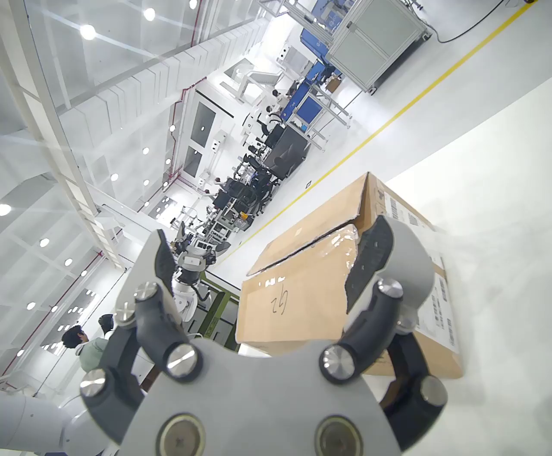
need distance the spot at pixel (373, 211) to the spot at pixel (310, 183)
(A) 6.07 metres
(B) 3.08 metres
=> B
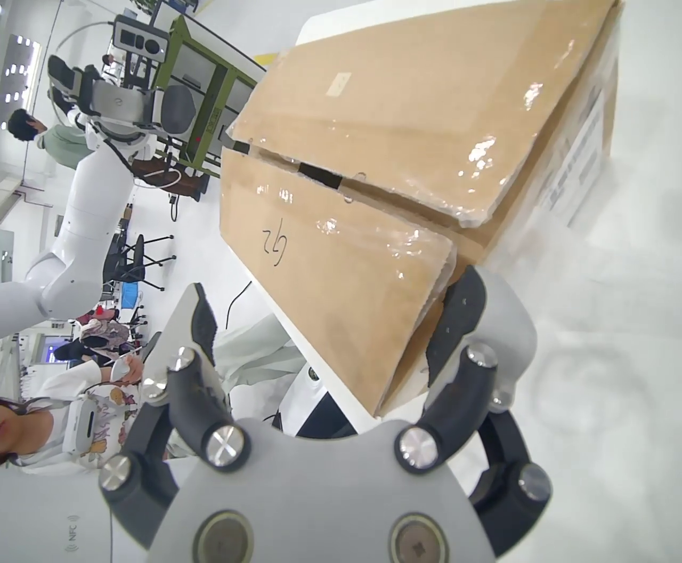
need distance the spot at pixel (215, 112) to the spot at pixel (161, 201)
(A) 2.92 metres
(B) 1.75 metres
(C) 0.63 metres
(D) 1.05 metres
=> A
